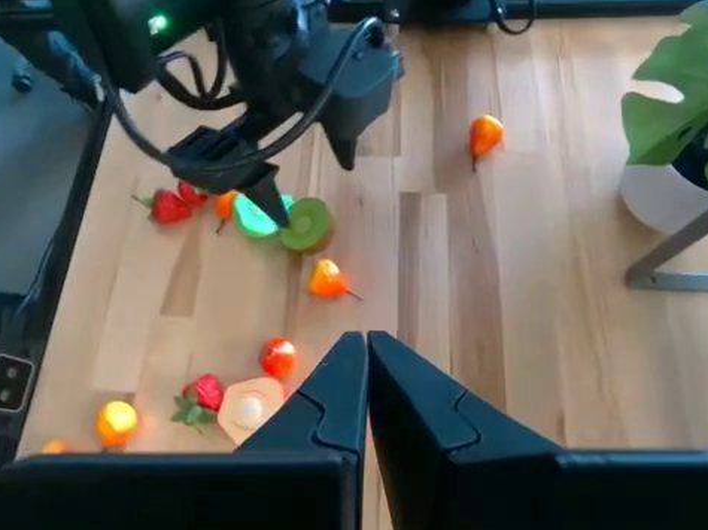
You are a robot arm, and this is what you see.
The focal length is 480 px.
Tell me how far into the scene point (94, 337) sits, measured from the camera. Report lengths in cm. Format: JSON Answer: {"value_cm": 41.6}
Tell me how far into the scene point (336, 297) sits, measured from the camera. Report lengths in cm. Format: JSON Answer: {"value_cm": 42.4}
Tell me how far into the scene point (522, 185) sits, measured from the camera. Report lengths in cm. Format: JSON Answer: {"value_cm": 45.9}
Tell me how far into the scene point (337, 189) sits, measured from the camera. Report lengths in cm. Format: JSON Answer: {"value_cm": 46.4}
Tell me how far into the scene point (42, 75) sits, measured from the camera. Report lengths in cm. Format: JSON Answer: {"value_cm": 161.1}
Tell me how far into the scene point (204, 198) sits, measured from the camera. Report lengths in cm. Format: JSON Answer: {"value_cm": 45.3}
